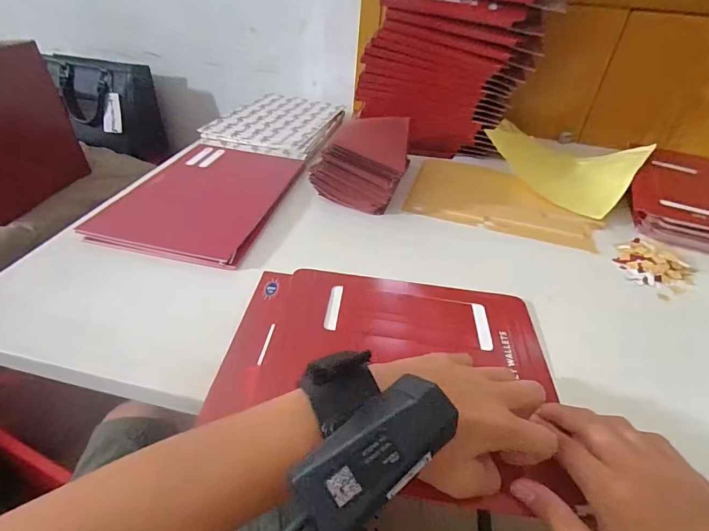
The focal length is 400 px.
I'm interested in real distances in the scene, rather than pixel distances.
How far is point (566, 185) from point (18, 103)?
0.844 metres

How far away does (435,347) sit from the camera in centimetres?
34.7

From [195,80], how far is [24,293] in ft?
2.464

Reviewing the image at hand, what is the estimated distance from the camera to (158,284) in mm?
395

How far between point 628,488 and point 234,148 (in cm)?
60.3

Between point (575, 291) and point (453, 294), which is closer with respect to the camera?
point (453, 294)

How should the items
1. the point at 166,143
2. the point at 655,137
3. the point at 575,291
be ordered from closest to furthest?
the point at 575,291 → the point at 655,137 → the point at 166,143

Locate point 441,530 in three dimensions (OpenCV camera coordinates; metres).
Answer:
(0.144, 0.441, 0.674)

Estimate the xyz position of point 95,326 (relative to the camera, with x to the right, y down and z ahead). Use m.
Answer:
(-0.239, 0.057, 0.363)

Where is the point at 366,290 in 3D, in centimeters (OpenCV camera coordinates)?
(1.1, 2.4, 39.1)

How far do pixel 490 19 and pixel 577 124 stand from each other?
0.362 m

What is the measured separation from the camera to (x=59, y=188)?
73.1 centimetres

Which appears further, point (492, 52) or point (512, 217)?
point (492, 52)

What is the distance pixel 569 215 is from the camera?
0.540 meters

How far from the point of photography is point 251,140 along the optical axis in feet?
2.095

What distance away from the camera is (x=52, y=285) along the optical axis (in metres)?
0.365

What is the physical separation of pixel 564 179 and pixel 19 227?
0.847 meters

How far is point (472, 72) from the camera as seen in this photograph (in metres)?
0.622

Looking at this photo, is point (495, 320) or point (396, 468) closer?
point (396, 468)

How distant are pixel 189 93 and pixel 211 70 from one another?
0.242ft

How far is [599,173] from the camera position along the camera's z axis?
61.1cm

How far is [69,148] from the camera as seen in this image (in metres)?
0.739

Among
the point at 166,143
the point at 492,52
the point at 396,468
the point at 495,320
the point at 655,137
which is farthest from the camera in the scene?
the point at 166,143
